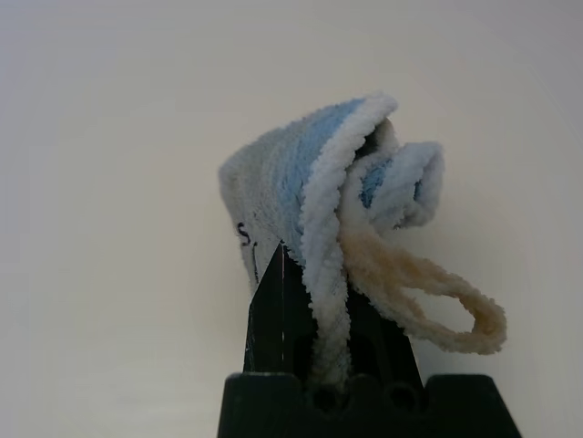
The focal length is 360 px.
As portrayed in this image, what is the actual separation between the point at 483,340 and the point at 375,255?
34 mm

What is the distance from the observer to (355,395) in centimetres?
6.1

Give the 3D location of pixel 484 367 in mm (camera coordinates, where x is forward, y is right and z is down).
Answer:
(164, 91, 69)

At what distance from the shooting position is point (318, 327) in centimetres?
8.2

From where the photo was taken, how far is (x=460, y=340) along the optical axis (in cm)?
8.8

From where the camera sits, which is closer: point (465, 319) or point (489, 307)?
point (489, 307)

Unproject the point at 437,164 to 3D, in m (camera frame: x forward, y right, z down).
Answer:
(0.102, 0.043, -0.015)

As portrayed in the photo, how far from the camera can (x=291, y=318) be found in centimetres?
8.1

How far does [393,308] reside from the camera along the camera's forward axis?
86mm

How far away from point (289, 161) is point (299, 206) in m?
0.015

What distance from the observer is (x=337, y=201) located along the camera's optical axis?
0.289 feet

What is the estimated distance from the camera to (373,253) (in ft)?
0.287

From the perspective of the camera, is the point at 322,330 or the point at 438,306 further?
the point at 438,306

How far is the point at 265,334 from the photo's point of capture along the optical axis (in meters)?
0.080

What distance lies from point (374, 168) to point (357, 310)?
0.038 m

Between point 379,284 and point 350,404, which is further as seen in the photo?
point 379,284

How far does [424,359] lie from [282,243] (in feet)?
0.361

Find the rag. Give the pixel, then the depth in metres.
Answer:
(306, 187), 0.090 metres
